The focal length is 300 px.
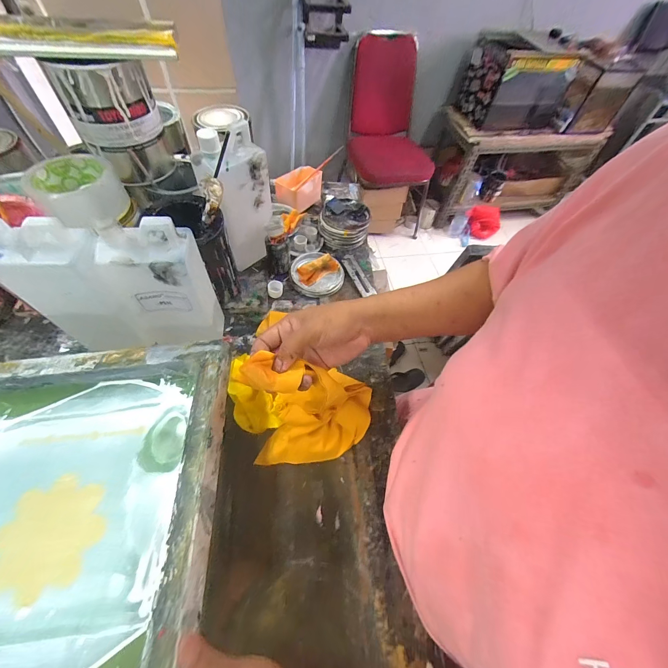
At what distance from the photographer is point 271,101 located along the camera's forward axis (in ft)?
4.884

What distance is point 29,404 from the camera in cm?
38.7

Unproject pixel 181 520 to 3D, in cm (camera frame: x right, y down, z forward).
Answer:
(-14.4, 17.6, 28.4)

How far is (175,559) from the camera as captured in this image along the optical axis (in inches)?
10.56

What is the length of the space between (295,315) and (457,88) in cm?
206.7

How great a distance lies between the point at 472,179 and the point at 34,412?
229.7 cm

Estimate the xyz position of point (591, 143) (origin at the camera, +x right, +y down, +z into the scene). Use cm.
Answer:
(170.7, -125.8, 199.2)

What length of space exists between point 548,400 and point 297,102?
1.872 m

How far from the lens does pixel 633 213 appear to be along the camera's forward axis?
18.6cm

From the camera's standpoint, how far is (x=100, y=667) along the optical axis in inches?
10.27

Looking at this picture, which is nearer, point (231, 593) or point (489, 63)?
point (231, 593)

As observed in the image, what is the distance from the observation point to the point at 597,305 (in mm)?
181

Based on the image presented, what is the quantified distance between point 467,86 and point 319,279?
184.9 centimetres

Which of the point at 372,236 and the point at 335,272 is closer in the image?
the point at 335,272

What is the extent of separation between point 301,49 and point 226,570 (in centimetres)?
182.1

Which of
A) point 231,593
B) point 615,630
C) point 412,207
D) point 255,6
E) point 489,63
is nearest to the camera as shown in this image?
point 615,630

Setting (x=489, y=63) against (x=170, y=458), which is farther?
(x=489, y=63)

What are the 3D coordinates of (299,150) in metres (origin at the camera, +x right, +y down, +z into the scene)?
(-0.216, -1.143, 1.876)

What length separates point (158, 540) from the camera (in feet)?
1.007

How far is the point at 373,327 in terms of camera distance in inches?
13.72

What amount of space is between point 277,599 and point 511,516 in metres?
0.404

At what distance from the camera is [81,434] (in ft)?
1.200

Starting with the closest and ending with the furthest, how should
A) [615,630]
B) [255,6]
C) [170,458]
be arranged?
[615,630]
[170,458]
[255,6]
